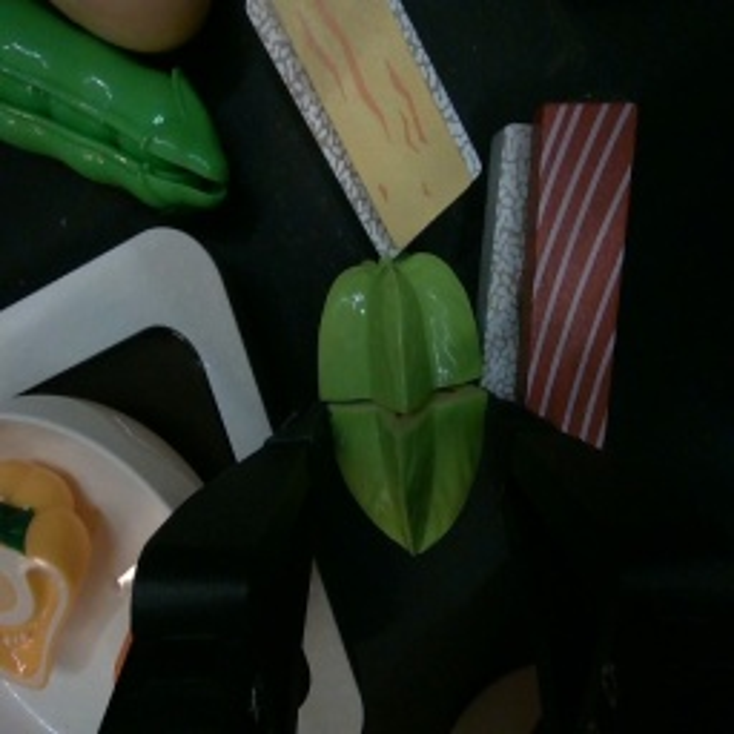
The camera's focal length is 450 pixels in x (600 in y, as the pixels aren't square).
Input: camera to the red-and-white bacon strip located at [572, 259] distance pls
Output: 129 millimetres
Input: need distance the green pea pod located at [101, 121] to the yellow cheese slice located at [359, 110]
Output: 79 millimetres
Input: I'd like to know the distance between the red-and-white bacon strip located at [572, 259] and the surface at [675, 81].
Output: 61 millimetres
